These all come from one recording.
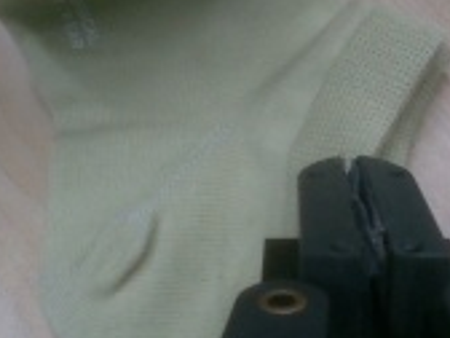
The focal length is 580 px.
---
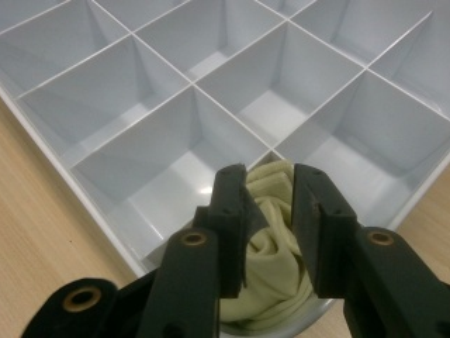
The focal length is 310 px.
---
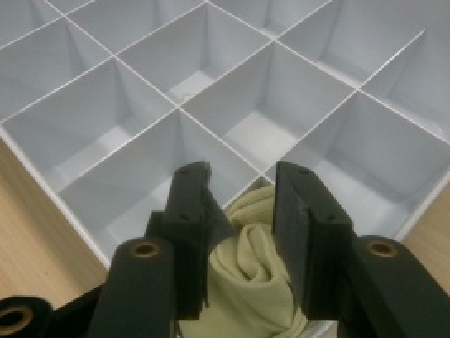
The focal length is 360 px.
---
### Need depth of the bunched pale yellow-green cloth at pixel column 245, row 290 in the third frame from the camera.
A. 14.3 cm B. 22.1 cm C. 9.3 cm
A

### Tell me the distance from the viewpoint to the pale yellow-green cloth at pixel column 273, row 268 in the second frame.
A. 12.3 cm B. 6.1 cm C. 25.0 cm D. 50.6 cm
A

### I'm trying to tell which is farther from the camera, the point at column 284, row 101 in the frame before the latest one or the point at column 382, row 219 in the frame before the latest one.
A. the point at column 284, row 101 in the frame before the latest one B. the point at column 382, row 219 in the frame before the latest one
A

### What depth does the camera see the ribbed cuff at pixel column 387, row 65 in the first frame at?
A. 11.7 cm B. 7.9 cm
A

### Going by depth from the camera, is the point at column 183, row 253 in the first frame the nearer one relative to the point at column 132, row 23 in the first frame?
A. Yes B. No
A

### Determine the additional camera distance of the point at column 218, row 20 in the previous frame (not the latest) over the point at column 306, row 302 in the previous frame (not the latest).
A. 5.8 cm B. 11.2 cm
B

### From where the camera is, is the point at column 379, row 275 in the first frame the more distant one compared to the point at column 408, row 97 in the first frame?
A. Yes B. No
B

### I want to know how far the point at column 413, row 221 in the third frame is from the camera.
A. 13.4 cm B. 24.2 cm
A

